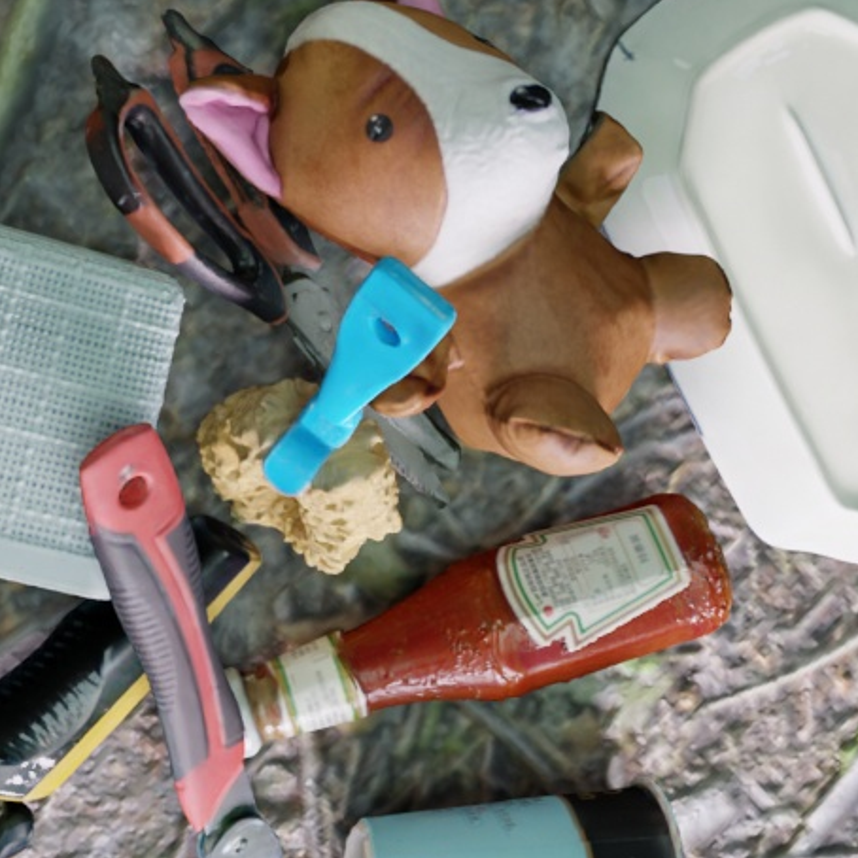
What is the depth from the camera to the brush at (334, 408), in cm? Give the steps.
Edge pixels: (234, 514), (456, 316)
Physical span across the line of sight ≈ 9.6 cm
Apparent span = √((456 − 234)² + (514 − 316)²) = 297 px
Focal length ≈ 1730 px
Distance = focal length × physical span / apparent span = 1730 × 9.6 / 297 = 55.9 cm
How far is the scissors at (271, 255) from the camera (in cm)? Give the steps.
Edge pixels: (164, 19), (448, 479)
Physical span across the line of sight ≈ 20.1 cm
Apparent span = √((448 − 164)² + (479 − 19)²) = 541 px
Distance = focal length × physical span / apparent span = 1730 × 20.1 / 541 = 64.3 cm
